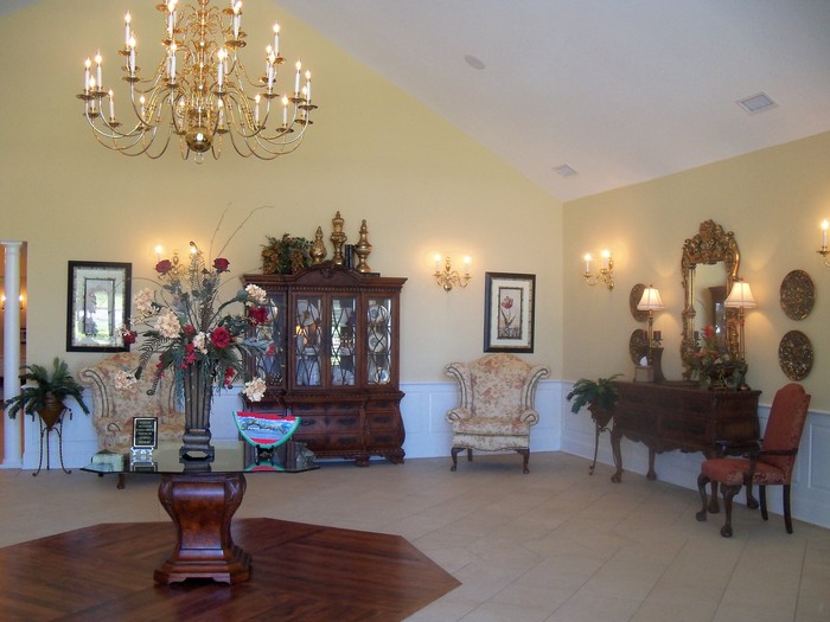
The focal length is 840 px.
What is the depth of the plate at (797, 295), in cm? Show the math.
Edges: (797, 269), (797, 321)
Physical size ≈ 39.7 cm
Size in pixels = 321 − 269 = 52 px
Distance from the camera = focal length × physical size / size in pixels = 840 × 39.7 / 52 = 641.3 cm
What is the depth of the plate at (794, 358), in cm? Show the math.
Edges: (796, 329), (796, 381)
Physical size ≈ 40.5 cm
Size in pixels = 381 − 329 = 52 px
Distance from the camera = focal length × physical size / size in pixels = 840 × 40.5 / 52 = 654.2 cm
